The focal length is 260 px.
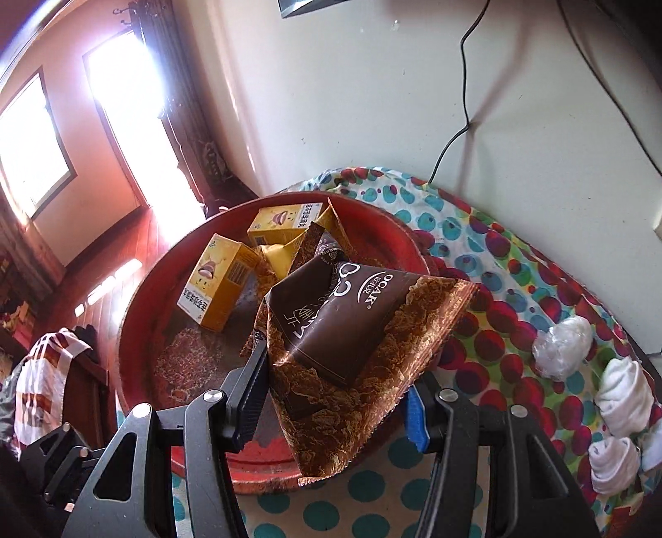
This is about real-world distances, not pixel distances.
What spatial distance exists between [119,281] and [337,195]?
1836 mm

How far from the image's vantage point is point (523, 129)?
179mm

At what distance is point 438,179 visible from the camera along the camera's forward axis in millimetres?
334

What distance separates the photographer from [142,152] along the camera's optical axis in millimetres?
1763

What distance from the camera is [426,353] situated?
3.24 inches

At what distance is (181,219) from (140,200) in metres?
0.909

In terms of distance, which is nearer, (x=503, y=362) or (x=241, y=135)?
(x=503, y=362)

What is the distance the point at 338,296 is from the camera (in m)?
0.112

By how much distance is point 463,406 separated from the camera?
0.067m

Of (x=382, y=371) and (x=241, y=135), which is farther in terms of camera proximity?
(x=241, y=135)

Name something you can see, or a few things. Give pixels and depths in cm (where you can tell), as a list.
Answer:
- brown snack bag (352, 343): 9.8 cm
- crumpled plastic-wrapped ball (562, 347)
- round red tray (137, 331): 22.1 cm

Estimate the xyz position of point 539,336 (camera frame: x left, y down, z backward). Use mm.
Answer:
(-183, 49, -163)

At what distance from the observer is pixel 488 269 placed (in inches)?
9.05

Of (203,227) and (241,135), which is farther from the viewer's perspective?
(241,135)

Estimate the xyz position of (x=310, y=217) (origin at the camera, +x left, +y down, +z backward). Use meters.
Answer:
(0.023, -0.072, -0.281)

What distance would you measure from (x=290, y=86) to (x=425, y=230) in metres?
0.543

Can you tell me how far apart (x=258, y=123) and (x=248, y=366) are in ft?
3.385

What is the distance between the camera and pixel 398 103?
30.8 centimetres
